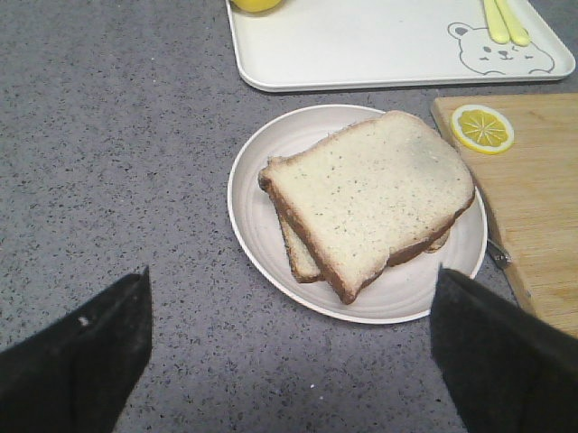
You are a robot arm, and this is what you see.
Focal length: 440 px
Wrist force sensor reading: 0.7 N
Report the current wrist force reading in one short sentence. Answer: The wrist force sensor reads 0.7 N.
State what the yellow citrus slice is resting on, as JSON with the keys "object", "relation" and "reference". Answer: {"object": "yellow citrus slice", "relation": "on", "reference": "wooden board"}
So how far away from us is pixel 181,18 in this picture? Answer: Around 47.6 centimetres.
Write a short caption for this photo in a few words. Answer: Sliced bread on a white plate
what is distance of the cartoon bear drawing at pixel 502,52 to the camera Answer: 50.1 centimetres or so.
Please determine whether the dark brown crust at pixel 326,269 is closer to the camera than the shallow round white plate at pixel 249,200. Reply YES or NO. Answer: YES
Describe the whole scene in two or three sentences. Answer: A round white plate holding slices of bread sits on a speckled dark grey surface. A white tray with a bear drawing is at the top, and a wooden board with a lemon slice is on the right. Two dark, blurry gripper fingers reach in from the bottom of the view.
